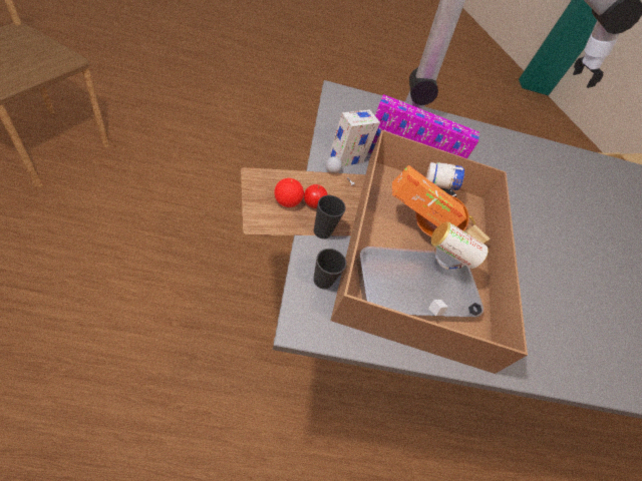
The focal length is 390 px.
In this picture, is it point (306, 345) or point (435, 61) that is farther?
point (435, 61)

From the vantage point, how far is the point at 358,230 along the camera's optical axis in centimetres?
90.6

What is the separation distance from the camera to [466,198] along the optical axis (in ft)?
4.082

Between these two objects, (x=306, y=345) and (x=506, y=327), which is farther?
(x=506, y=327)

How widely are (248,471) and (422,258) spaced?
0.922m

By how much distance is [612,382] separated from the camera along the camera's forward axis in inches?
37.36

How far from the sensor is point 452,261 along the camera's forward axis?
3.220 ft

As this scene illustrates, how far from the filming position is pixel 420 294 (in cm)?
97.5

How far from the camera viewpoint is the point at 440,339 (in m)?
0.831

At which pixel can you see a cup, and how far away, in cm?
[325,220], 95.0 cm

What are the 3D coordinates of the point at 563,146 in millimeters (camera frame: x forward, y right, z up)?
(1584, 992, 384)

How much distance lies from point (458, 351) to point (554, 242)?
24.08 inches

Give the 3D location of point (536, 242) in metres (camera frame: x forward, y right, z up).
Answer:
(1.197, 0.666, -0.005)

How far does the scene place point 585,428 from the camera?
164.6cm

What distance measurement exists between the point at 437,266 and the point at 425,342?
25.8 cm

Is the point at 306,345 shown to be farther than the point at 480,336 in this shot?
No

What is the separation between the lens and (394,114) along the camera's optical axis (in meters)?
1.151

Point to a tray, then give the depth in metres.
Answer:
(416, 284), 0.991 metres

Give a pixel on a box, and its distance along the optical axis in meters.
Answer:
(427, 198), 0.981 meters

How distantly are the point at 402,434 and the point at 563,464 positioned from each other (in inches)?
26.40
